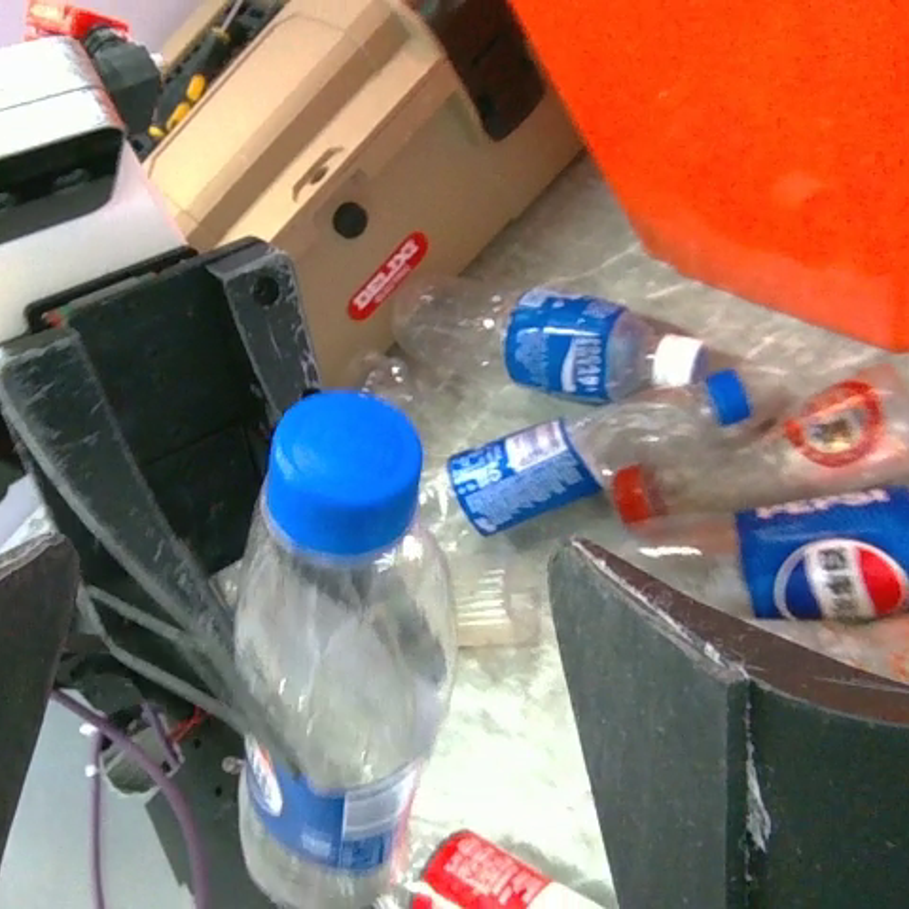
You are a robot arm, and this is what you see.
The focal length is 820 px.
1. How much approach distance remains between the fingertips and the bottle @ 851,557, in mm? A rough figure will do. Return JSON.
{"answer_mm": 119}
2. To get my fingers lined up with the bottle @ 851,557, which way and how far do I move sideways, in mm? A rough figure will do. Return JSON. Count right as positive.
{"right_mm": 233}
